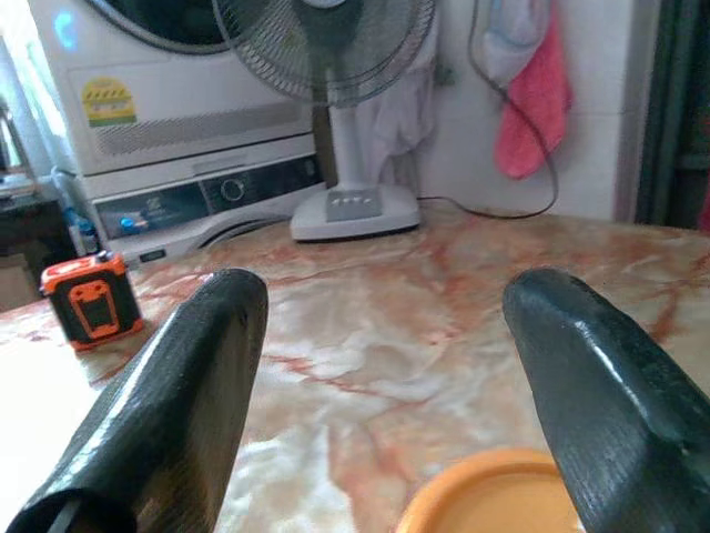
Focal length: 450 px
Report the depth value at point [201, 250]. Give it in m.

Roughly 0.858 m.

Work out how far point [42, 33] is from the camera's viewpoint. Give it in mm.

Point [42, 33] sits about 824 mm away.

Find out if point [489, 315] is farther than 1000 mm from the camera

No

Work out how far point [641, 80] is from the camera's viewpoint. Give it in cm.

Close to 77.5 cm.

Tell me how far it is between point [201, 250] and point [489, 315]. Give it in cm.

It's about 58.4 cm.

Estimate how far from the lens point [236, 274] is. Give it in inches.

3.9 in or so.

